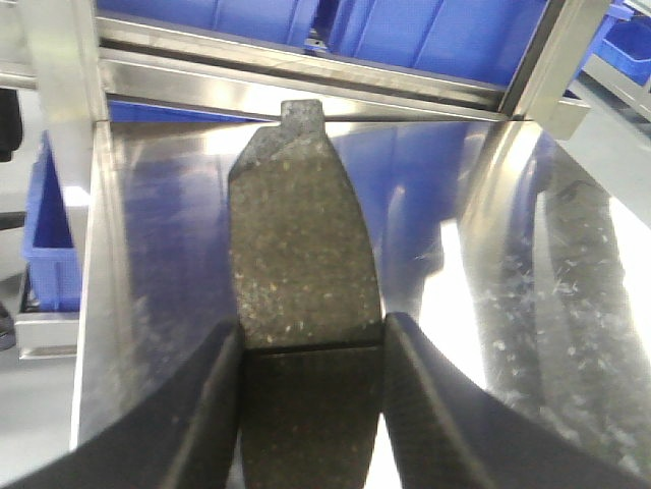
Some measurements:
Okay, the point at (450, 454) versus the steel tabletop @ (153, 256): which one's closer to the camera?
The point at (450, 454), I think.
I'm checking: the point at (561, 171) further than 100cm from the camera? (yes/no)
no
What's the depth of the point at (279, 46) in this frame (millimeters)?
Its depth is about 635mm.
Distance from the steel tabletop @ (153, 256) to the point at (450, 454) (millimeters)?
Around 403mm, point to point.
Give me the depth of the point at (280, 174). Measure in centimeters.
The depth is 11.8cm.
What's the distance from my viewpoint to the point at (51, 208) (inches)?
33.9in or so.
